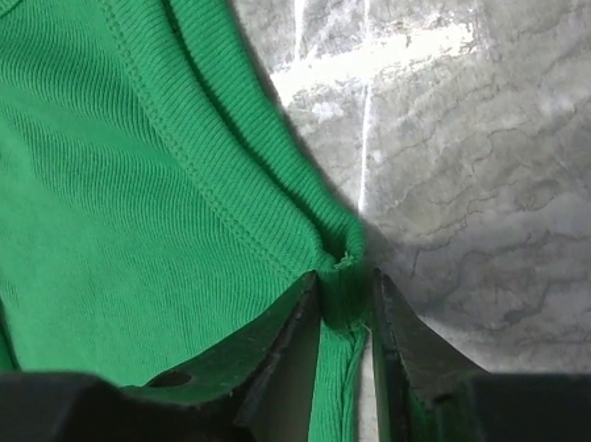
Must the end effector translate rightward to align with the ribbed fabric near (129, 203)?
A. No
B. Yes
A
